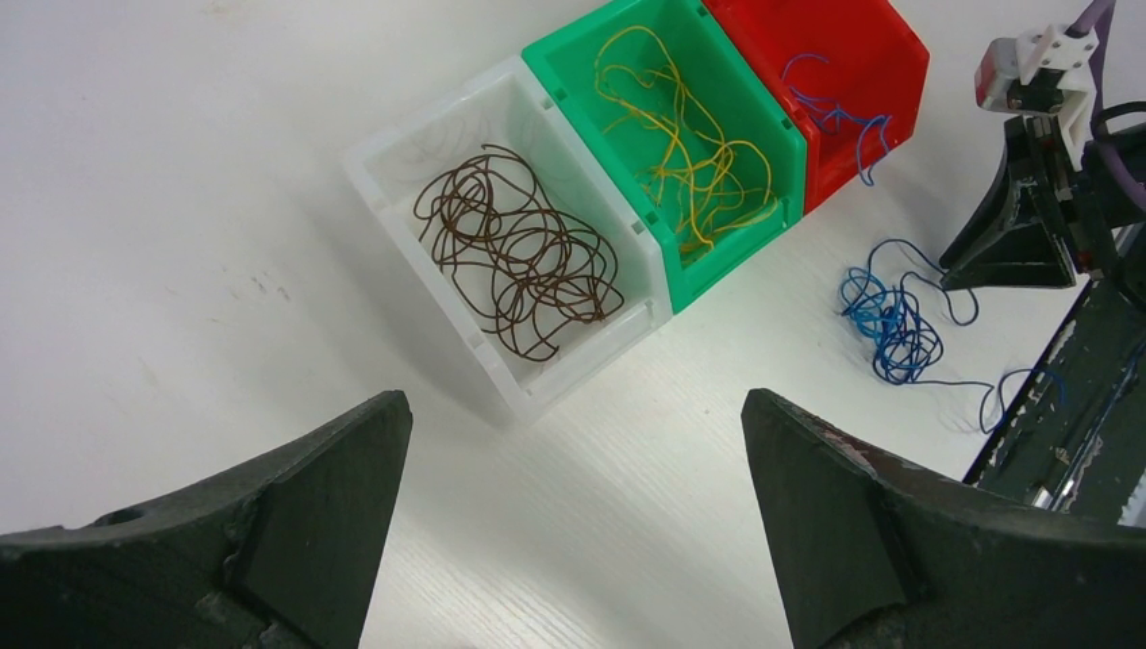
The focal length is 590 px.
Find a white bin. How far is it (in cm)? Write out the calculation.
Position in the image: (503, 114)
Opposite edges: (428, 106), (609, 362)
Size in pixels = √((609 - 428)² + (362 - 106)²) = 314 px
Actual size ≈ 18.2 cm
Distance = focal length · actual size / size in pixels = 590 · 18.2 / 314 = 34.2 cm
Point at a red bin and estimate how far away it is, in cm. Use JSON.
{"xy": [853, 33], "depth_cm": 41.5}
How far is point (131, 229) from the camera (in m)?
0.357
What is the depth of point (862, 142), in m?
0.405
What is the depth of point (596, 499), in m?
0.383
